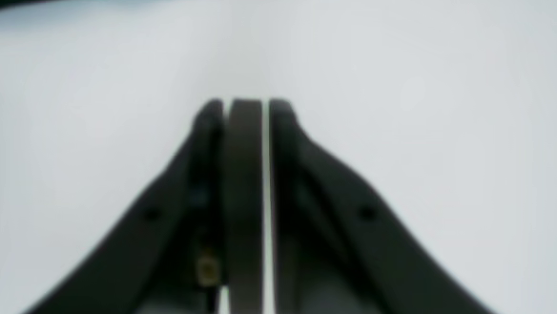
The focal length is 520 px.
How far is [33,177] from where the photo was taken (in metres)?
0.270

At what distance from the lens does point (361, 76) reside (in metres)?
0.345

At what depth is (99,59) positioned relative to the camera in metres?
0.303

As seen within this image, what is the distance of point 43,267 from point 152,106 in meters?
0.105

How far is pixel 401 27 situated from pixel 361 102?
0.070 m

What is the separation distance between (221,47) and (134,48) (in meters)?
0.053

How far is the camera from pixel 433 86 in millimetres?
357

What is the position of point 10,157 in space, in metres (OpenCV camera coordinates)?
(-0.142, 0.001, 0.271)

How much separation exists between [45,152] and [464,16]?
0.299 metres

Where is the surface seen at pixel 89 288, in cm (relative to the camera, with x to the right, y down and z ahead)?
(-2.5, 1.7, 6.7)

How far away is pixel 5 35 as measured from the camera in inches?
11.52

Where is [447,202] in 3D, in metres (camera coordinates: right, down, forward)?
(0.105, 0.029, 0.328)

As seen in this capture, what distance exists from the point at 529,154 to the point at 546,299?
9.5 centimetres

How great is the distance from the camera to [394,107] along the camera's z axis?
34.4cm

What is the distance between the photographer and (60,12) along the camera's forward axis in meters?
0.306

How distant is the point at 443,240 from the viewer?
318 millimetres

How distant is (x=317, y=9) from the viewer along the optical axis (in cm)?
35.6

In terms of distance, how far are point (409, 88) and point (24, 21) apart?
0.796 feet
